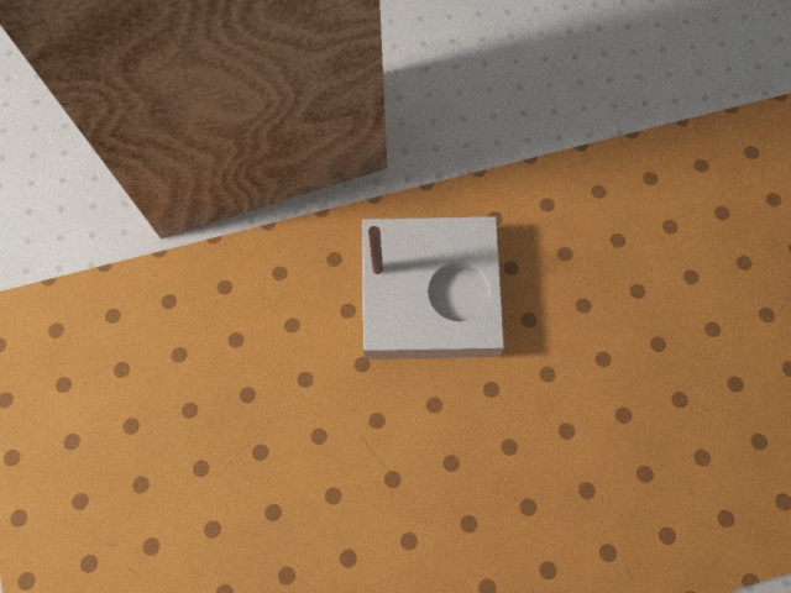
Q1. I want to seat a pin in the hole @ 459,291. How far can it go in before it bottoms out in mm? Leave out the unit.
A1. 10

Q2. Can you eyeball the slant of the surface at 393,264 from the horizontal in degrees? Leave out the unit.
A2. 0

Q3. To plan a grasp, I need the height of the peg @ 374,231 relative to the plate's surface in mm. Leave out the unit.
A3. 52

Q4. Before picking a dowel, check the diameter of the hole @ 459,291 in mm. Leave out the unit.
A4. 34

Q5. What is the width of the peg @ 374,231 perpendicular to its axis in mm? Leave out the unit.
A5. 6

